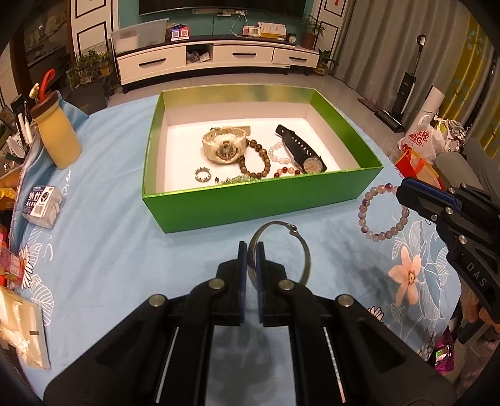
If a laser dot intended for the cream watch located at (224, 144) fell on the black watch located at (304, 155), would the dot be off to the right or left of where it should be?
A. right B. left
A. right
For someone looking through this camera's viewfinder, is the blue floral cloth located at (106, 255) on their left or right?
A. left B. right
A. left
Pulling a string tight with the cream watch located at (224, 144) as the anchor and the black watch located at (304, 155) as the far end, which way does it stretch in the image, right or left?
A. right B. left
A. right
